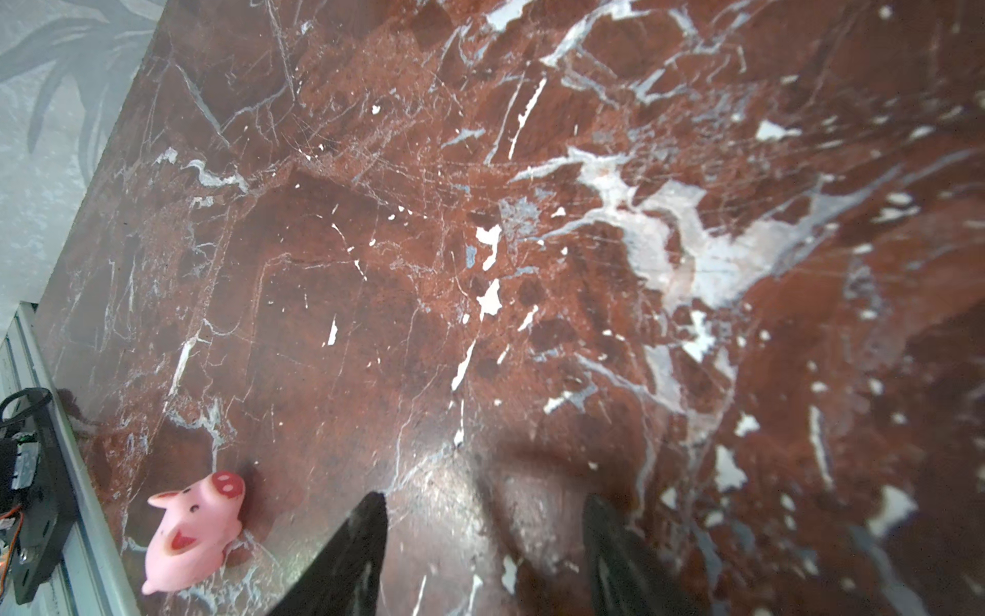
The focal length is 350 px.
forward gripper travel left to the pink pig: 35 millimeters
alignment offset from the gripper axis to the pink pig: left by 120 millimeters; down by 60 millimeters
